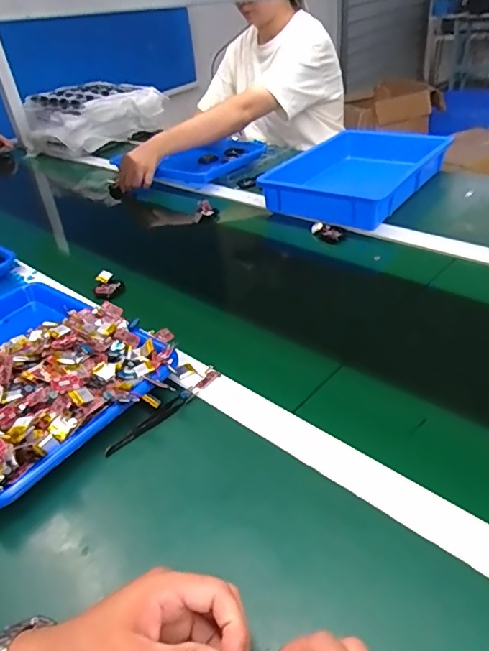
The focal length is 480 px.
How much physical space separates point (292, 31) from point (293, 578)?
117.0 cm

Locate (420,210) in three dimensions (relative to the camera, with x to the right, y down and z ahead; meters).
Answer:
(0.319, -0.209, 0.882)

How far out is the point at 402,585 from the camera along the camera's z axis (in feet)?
1.16

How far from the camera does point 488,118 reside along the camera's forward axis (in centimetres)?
231.1

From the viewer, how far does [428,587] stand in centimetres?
35.0

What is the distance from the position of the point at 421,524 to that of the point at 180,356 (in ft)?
0.99

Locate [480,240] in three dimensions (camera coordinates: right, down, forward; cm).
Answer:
(36.7, -13.2, 75.6)

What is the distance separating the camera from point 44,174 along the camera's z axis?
1.42 meters

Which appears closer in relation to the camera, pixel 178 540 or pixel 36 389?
pixel 178 540

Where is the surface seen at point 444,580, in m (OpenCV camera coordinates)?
(0.143, 0.183, 0.351)

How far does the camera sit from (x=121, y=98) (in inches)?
50.45

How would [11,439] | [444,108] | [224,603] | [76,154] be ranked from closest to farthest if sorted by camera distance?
1. [224,603]
2. [11,439]
3. [76,154]
4. [444,108]

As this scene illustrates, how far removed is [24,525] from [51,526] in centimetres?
2.7

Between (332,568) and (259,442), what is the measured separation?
130mm

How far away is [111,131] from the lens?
129.0cm

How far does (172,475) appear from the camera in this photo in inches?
17.41

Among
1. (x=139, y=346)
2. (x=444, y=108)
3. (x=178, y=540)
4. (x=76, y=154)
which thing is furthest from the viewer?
(x=444, y=108)

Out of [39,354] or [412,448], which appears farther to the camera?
[39,354]

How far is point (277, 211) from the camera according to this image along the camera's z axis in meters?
0.87

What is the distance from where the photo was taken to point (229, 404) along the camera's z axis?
0.51 m

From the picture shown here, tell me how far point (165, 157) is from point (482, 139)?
1.76 meters

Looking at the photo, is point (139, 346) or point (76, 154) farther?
point (76, 154)

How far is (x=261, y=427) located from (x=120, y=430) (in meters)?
0.15
